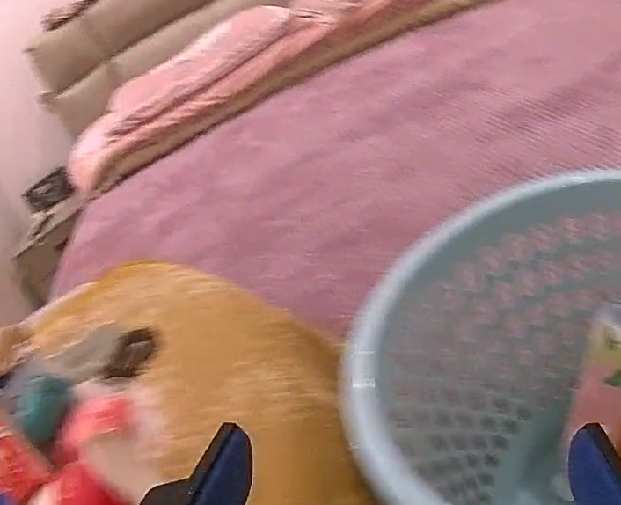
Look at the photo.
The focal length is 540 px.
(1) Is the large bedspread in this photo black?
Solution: No, it's pink.
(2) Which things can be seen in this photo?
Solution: A bed with pink bedding and a padded headboard, a bedside table, a perforated plastic basket with an item inside, a yellow-brown soft-looking object, a cluster of colourful items and dark blue gripper tips.
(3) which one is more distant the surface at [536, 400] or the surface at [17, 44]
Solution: surface at [17, 44]
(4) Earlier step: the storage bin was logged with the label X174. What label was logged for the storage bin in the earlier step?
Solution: The storage bin was logged with the label X174.
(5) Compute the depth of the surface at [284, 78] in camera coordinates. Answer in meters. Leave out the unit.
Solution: 1.63
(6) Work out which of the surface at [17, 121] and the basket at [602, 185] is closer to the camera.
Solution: basket at [602, 185]
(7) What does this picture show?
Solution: A slightly blurry, tilted view of a bed with a pink cover, with a pale blue-grey perforated basket, a yellow-brown soft-looking item and some colourful objects in front of the gripper.
